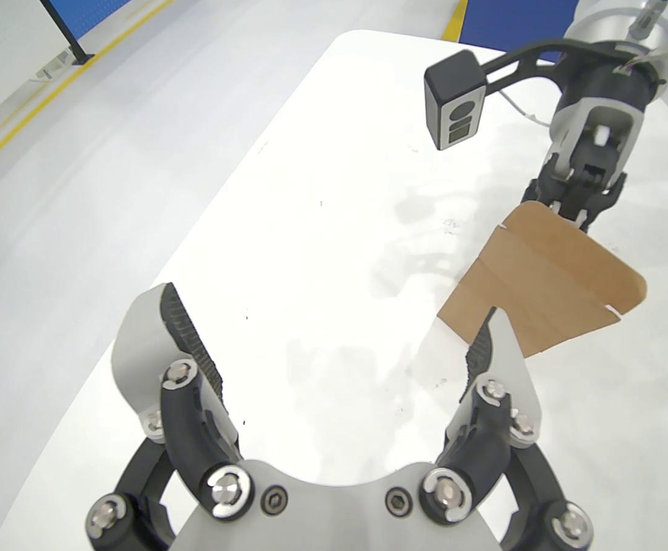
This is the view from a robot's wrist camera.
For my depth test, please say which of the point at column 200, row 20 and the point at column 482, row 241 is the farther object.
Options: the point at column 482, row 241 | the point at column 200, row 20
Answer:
the point at column 200, row 20
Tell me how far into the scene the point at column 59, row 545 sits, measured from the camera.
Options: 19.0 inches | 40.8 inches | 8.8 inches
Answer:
8.8 inches
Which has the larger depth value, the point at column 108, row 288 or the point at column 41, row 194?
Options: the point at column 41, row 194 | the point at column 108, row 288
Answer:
the point at column 41, row 194
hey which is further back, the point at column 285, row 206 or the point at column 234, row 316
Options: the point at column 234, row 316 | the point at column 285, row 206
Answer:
the point at column 285, row 206
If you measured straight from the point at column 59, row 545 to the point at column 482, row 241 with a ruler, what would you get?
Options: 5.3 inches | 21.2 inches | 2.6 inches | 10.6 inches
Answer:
21.2 inches
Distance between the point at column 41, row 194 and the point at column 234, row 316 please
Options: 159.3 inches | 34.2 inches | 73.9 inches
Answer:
73.9 inches
